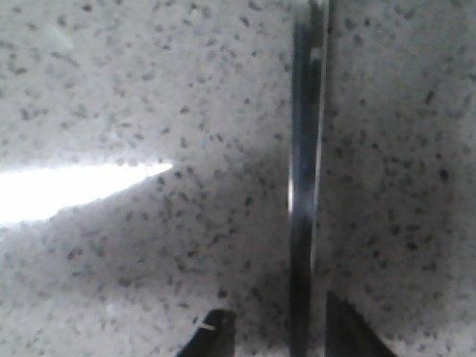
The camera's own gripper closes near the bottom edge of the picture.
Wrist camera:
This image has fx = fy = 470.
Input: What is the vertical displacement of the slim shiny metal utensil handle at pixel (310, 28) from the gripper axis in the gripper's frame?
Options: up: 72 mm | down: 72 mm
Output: up: 72 mm
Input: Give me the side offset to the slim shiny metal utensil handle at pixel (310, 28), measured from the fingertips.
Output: right: 5 mm
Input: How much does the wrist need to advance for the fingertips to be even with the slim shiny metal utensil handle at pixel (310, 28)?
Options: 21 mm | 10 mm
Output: 21 mm
